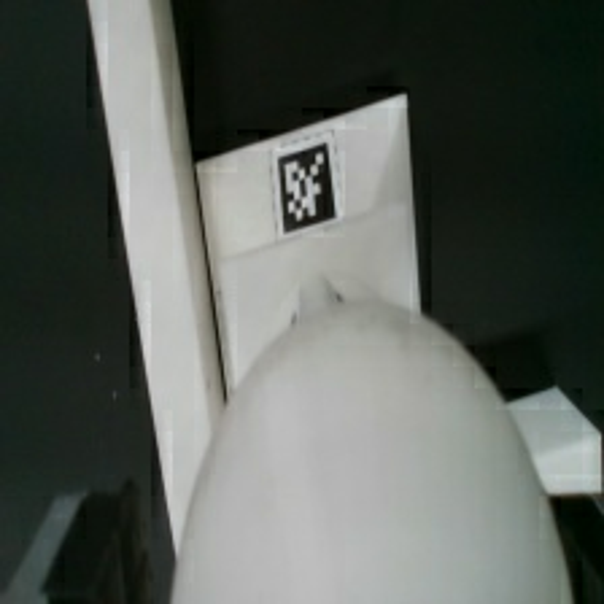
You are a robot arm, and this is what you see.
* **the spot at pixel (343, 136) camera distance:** 6.7 in
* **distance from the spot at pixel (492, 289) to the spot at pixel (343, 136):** 3.2 in
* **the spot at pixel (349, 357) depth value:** 2.3 in
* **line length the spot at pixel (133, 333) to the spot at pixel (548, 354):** 7.4 in
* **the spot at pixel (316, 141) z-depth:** 6.7 in
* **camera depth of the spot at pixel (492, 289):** 7.6 in
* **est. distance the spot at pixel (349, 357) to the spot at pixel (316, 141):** 4.7 in
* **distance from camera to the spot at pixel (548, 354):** 7.8 in
